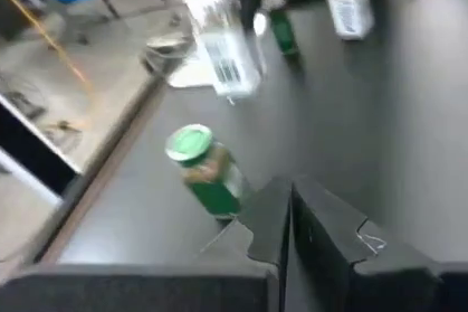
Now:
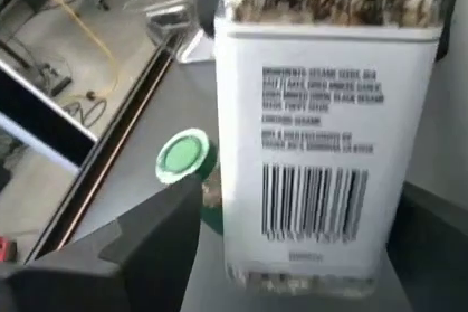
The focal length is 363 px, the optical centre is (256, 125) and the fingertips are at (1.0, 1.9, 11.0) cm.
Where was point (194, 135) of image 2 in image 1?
[201, 130]
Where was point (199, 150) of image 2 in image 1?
[205, 139]
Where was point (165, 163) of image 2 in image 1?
[177, 146]
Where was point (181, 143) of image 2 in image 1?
[190, 134]
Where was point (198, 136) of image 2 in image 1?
[204, 131]
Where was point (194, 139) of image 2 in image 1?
[201, 132]
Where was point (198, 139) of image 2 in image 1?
[204, 132]
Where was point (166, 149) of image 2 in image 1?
[178, 138]
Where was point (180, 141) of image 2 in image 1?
[189, 132]
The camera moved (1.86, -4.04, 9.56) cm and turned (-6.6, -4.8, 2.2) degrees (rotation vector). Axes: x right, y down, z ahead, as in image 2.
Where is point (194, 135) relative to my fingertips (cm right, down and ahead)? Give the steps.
Same point in image 1: (201, 130)
Lens distortion: small
Without the rotation = (201, 130) rotated by (6.6, 4.8, -2.2) degrees = (231, 90)
Parallax in y = 90 - 135 = -45 px
Pixels from centre = 90 - 125 = -35 px
Depth = (focal length * move down - pixels from centre * move ahead) / parallax = (363 * (-4.04) - (-35) * 9.56) / (-45) = (-1466.52 - (-334.6)) / (-45) = -1131.92 / (-45) = 25.2 cm
Right of the camera = (x - centre x) * depth / focal length = (194 - 256) * 25.2 / 363 = -4.3 cm
Down from the camera = (y - centre y) * depth / focal length = (135 - 125) * 25.2 / 363 = 0.7 cm
Offset = (right, down, depth) - fingertips = (-4.3, 0.7, 25.2) - (1.0, 1.9, 11.0) = (-5.3, -1.2, 14.2) cm
Between the fingers? no
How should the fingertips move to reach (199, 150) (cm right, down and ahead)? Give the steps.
Same point in image 1: (205, 139)
Lens distortion: small
Without the rotation = (205, 139) rotated by (6.6, 4.8, -2.2) degrees = (235, 99)
Parallax in y = 99 - 150 = -51 px
Pixels from centre = 99 - 125 = -26 px
Depth = (focal length * move down - pixels from centre * move ahead) / parallax = (363 * (-4.04) - (-26) * 9.56) / (-51) = (-1466.52 - (-248.56)) / (-51) = -1217.96 / (-51) = 23.9 cm
Right of the camera = (x - centre x) * depth / focal length = (199 - 256) * 23.9 / 363 = -3.8 cm
Down from the camera = (y - centre y) * depth / focal length = (150 - 125) * 23.9 / 363 = 1.6 cm
Offset = (right, down, depth) - fingertips = (-3.8, 1.6, 23.9) - (1.0, 1.9, 11.0) = (-4.8, -0.3, 12.9) cm
Between the fingers? no
